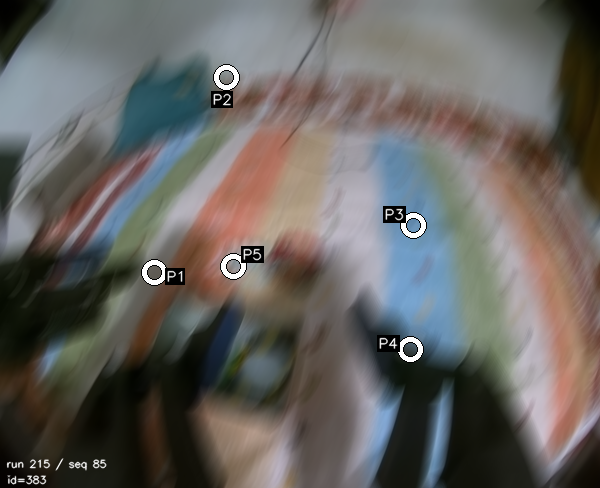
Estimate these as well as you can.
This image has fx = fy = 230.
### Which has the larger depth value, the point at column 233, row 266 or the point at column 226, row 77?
the point at column 226, row 77

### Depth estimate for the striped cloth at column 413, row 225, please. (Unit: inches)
~13.5 inches

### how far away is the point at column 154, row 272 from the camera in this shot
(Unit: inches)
~11.8 inches

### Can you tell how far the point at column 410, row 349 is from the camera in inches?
~2.9 inches

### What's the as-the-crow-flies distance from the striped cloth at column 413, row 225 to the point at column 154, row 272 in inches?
~16.3 inches

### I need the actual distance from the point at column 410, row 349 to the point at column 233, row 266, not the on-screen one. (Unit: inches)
~10.7 inches

